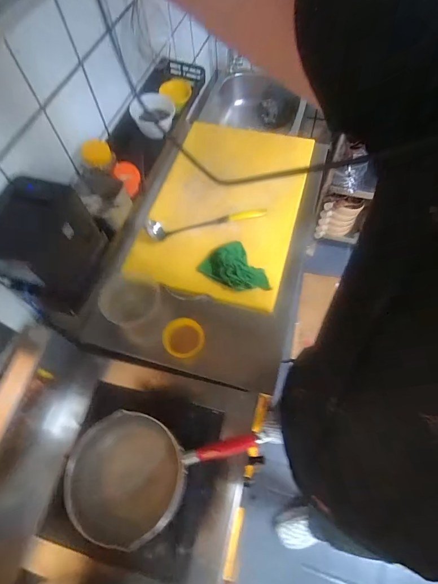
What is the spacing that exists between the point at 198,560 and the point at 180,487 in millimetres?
145

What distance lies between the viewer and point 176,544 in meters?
0.58

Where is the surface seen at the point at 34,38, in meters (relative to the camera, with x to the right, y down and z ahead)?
(-0.368, -0.505, 0.660)

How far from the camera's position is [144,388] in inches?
28.52

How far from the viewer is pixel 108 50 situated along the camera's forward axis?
82.4 centimetres

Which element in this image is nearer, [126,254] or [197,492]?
[197,492]

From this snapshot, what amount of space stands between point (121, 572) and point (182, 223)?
0.86 meters

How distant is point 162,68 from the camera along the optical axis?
922 millimetres

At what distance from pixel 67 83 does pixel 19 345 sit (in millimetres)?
550

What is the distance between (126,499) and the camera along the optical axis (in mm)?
596

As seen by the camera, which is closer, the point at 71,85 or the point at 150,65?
the point at 71,85

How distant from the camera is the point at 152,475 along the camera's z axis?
0.63m

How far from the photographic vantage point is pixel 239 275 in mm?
806

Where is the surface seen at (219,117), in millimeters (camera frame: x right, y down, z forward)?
(4, -730, 1387)

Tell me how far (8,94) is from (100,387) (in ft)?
1.88

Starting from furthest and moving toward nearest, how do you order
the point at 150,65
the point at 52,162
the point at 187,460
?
the point at 150,65
the point at 52,162
the point at 187,460

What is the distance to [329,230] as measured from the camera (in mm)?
1500

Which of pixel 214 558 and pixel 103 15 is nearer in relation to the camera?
pixel 214 558

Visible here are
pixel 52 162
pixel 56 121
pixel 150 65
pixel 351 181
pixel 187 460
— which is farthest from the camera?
pixel 351 181

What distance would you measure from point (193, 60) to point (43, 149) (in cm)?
56.6

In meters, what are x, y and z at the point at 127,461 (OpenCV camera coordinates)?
(-0.179, 0.329, 0.645)

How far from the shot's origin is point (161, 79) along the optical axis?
3.143 feet

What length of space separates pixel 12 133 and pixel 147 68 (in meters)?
0.48
